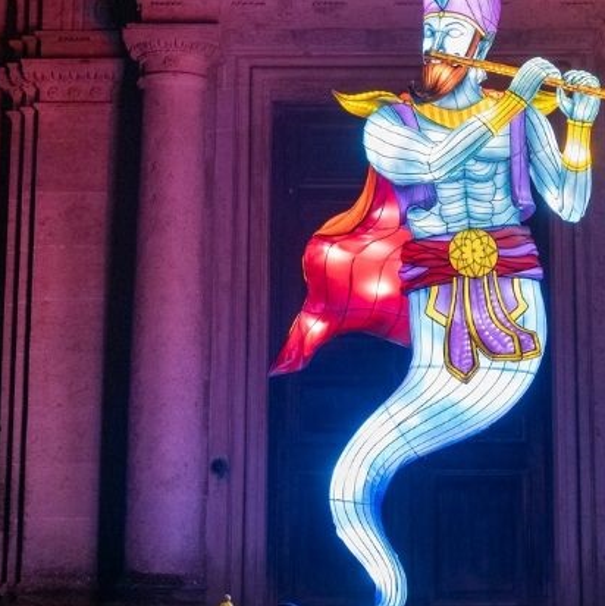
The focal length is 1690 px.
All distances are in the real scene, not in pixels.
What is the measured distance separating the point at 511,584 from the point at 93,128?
4.34 metres

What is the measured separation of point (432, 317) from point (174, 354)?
2501mm

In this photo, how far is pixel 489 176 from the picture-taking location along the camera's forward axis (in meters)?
9.67

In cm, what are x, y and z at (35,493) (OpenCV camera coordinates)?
(-181, 129, 1173)

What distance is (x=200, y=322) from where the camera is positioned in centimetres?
1151

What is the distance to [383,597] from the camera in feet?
30.4

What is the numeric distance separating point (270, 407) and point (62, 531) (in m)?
1.64

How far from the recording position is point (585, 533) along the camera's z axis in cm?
1146

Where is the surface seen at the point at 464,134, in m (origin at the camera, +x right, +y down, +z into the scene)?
(0.92, -0.95, 9.51)

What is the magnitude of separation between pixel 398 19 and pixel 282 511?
3.51m

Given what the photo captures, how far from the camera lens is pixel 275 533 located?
11678 millimetres

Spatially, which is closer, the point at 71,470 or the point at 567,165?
the point at 567,165

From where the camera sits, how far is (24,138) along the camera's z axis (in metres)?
12.2

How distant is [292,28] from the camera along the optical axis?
11.9 metres

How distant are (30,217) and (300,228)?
192 cm

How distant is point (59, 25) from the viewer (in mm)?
12245

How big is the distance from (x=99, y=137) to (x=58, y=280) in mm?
1076

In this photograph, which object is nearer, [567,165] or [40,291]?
[567,165]

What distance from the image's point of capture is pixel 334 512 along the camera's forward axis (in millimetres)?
9354

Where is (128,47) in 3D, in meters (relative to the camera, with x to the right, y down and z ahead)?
(-1.21, -1.78, 11.79)
